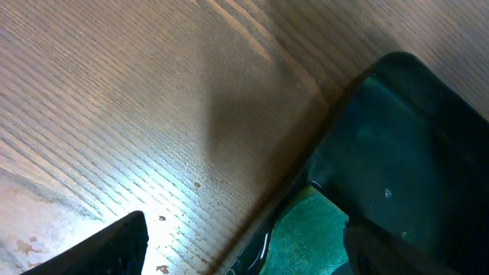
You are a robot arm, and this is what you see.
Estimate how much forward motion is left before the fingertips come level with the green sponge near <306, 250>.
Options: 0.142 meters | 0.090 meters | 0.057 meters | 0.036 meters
0.057 meters
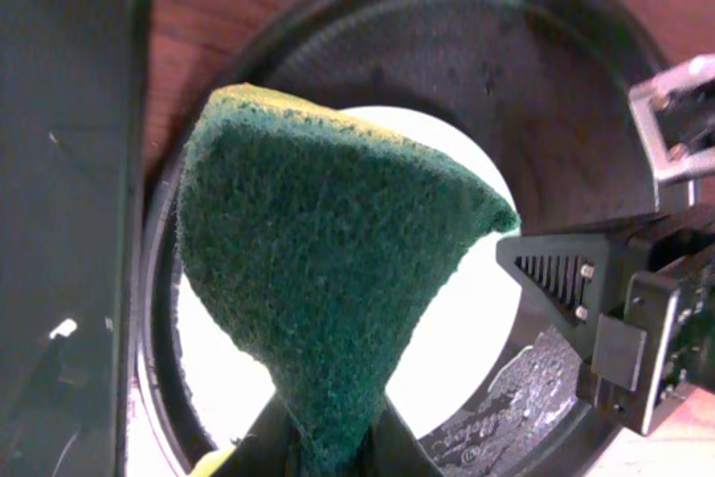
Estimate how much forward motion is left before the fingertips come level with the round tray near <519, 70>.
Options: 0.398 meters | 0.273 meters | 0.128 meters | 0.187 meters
0.187 meters
